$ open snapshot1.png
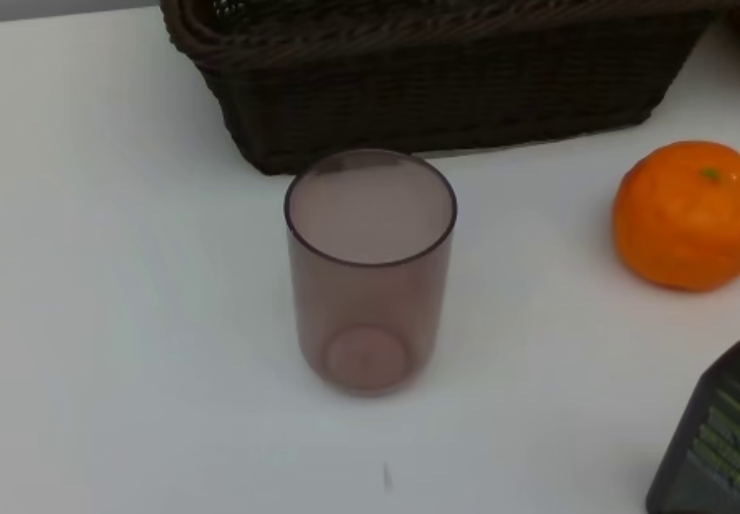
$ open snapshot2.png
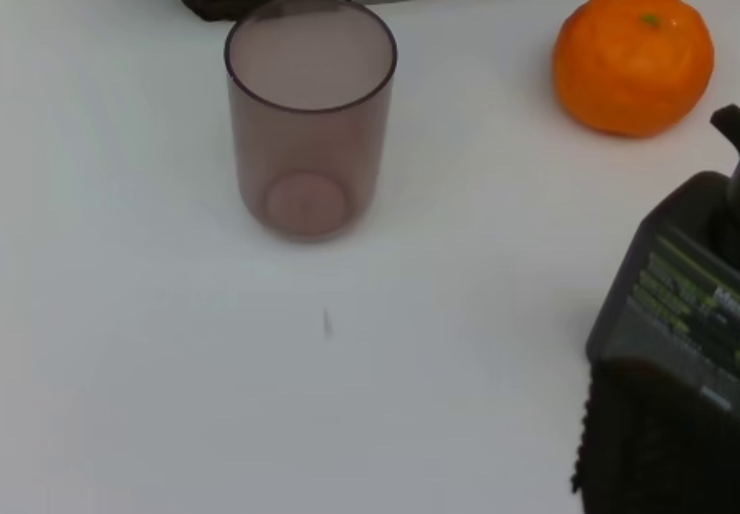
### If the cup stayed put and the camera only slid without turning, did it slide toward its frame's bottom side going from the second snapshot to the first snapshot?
no

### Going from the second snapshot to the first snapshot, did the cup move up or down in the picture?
down

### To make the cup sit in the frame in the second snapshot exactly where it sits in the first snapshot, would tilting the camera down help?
no

